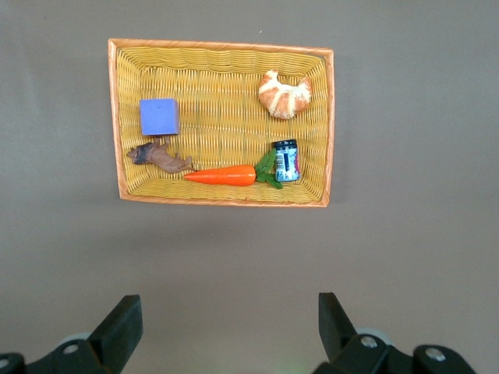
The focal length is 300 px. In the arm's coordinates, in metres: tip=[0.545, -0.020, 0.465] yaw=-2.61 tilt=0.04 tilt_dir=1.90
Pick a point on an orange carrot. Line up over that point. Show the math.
Orange carrot: at (242, 174)
Where the gripper would land: (245, 185)
Gap right in the picture ≈ -0.004 m
Gap up in the picture ≈ 0.020 m
Picture right, in the arm's axes = (cos(yaw), sin(yaw)) = (cos(-2.61), sin(-2.61)) = (-0.862, -0.507)
Picture up, in the arm's axes = (-sin(yaw), cos(yaw)) = (0.507, -0.862)
Move = gap right × picture right + gap up × picture up = -0.004 × (-0.862, -0.507) + 0.020 × (0.507, -0.862) = (0.014, -0.015) m
New position = tip + move = (0.545, -0.020) + (0.014, -0.015) = (0.559, -0.035) m
Distance to move = √(0.014² + (-0.015)²) = 0.021 m
Lined up before the move (within 0.02 m)? 0.021 ≥ 0.02, so no
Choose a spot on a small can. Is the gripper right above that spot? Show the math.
Small can: at (286, 148)
Where the gripper would land: (245, 185)
Gap right in the picture ≈ 0.080 m
Gap up in the picture ≈ 0.070 m
Picture right, in the arm's axes = (cos(yaw), sin(yaw)) = (cos(-2.61), sin(-2.61)) = (-0.862, -0.507)
Picture up, in the arm's axes = (-sin(yaw), cos(yaw)) = (0.507, -0.862)
Move = gap right × picture right + gap up × picture up = 0.080 × (-0.862, -0.507) + 0.070 × (0.507, -0.862) = (-0.033, -0.101) m
New position = tip + move = (0.545, -0.020) + (-0.033, -0.101) = (0.512, -0.121) m
Distance to move = √((-0.033)² + (-0.101)²) = 0.106 m
Lined up (within 0.02 m)? 0.106 ≥ 0.02, so no
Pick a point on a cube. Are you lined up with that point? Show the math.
Cube: at (158, 112)
Where the gripper would land: (245, 185)
Gap right in the picture ≈ -0.150 m
Gap up in the picture ≈ 0.138 m
Picture right, in the arm's axes = (cos(yaw), sin(yaw)) = (cos(-2.61), sin(-2.61)) = (-0.862, -0.507)
Picture up, in the arm's axes = (-sin(yaw), cos(yaw)) = (0.507, -0.862)
Move = gap right × picture right + gap up × picture up = -0.150 × (-0.862, -0.507) + 0.138 × (0.507, -0.862) = (0.199, -0.043) m
New position = tip + move = (0.545, -0.020) + (0.199, -0.043) = (0.744, -0.063) m
Distance to move = √(0.199² + (-0.043)²) = 0.204 m
Lined up (within 0.02 m)? 0.204 ≥ 0.02, so no
